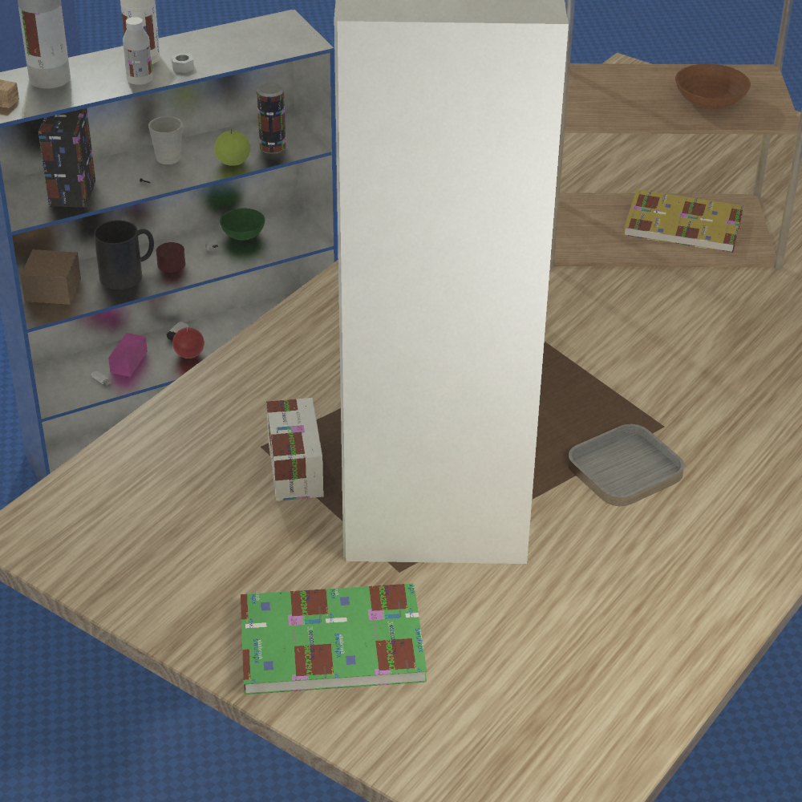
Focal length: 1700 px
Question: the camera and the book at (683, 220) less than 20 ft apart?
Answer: Yes

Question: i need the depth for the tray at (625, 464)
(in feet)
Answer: 7.6

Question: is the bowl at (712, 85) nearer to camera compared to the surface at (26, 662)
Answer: Yes

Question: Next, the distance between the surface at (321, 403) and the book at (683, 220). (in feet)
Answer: 2.4

